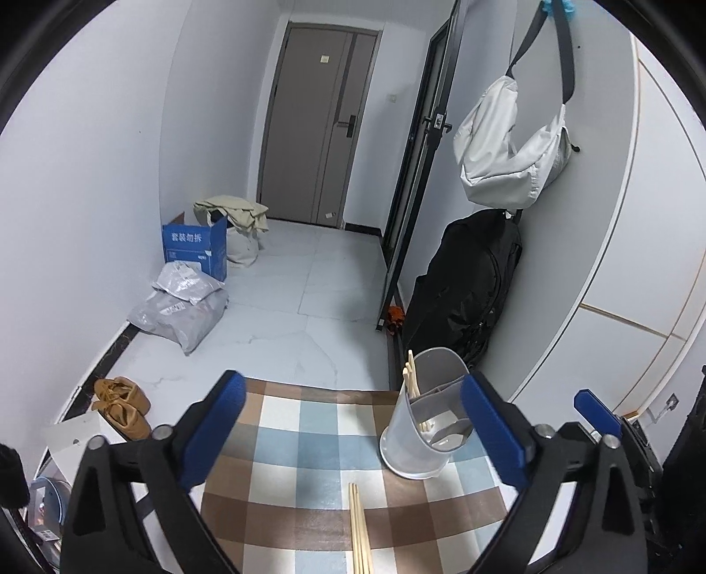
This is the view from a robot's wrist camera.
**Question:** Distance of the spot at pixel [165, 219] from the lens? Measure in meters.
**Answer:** 1.080 m

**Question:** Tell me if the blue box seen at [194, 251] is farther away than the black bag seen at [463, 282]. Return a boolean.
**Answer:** true

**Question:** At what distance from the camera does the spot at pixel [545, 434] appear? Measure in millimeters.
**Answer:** 62 mm

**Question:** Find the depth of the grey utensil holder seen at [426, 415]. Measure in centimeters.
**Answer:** 33.0 cm

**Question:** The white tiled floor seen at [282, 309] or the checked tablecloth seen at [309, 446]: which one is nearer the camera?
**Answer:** the checked tablecloth

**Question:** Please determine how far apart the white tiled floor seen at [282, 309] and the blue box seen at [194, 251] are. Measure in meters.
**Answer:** 0.537 m

